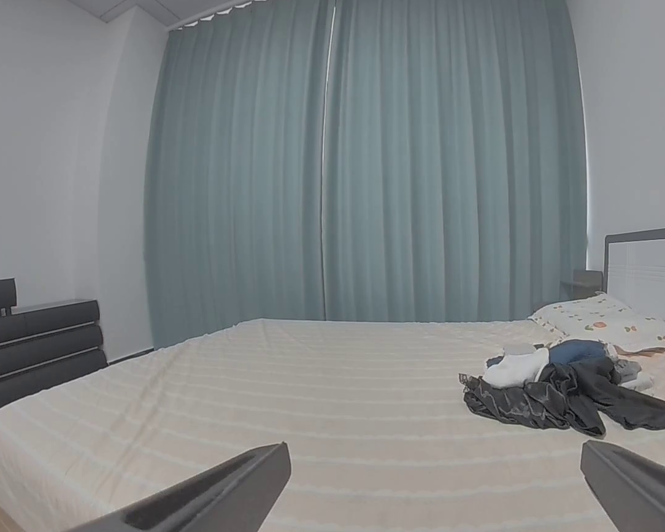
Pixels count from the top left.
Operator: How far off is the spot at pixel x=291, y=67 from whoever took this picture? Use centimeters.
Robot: Around 217.6 centimeters
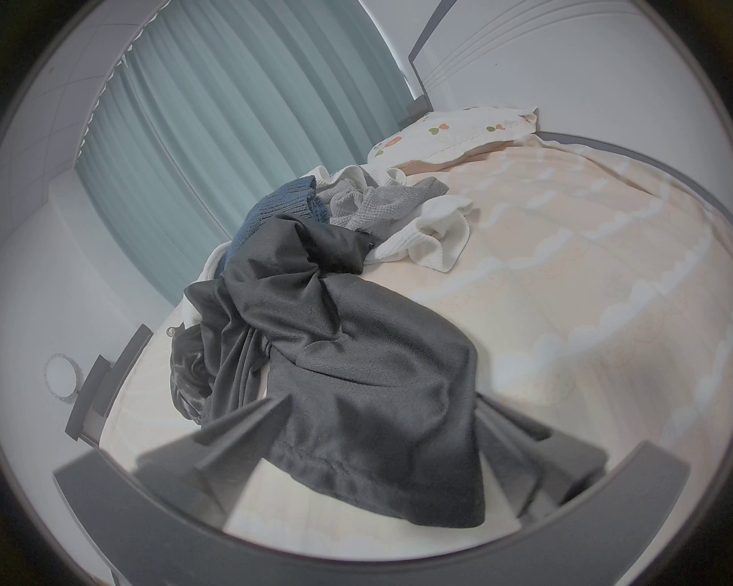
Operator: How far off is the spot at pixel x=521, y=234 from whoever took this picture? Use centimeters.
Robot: Around 14.5 centimeters
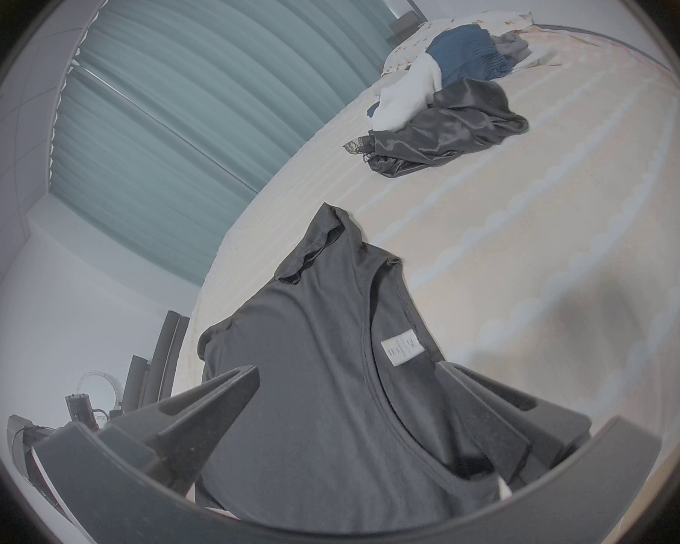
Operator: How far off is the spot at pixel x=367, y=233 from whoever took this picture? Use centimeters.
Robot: Around 24.9 centimeters
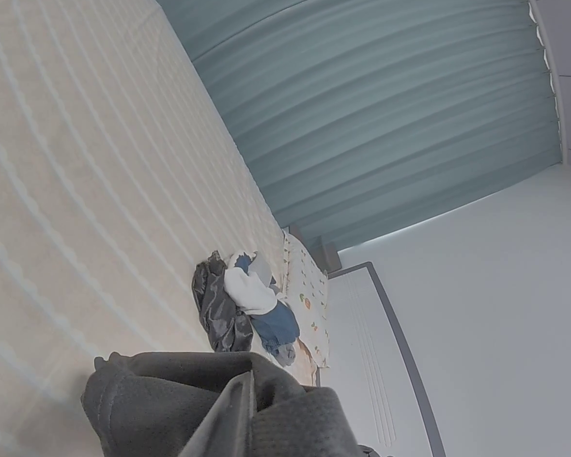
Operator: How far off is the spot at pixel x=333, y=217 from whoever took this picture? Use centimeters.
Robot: Around 187.9 centimeters
